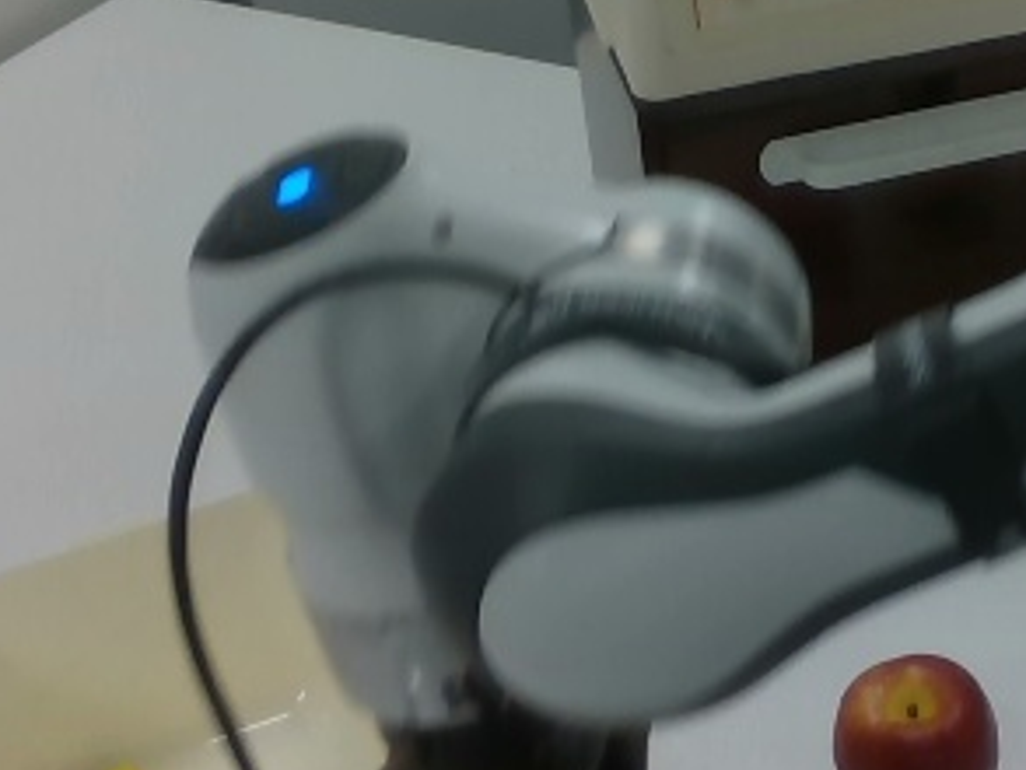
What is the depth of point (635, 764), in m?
0.789
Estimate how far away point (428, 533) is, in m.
0.544
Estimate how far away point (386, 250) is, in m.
0.593
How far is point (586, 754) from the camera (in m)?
0.709
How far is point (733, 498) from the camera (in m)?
0.519
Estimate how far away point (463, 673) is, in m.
0.658
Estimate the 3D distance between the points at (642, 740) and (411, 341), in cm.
25.1
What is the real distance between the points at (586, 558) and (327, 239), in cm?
12.7
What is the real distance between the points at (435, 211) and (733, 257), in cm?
8.5
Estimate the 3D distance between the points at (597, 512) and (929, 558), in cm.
8.3
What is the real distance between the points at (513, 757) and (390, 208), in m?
0.201
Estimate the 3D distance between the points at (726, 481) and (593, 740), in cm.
22.6
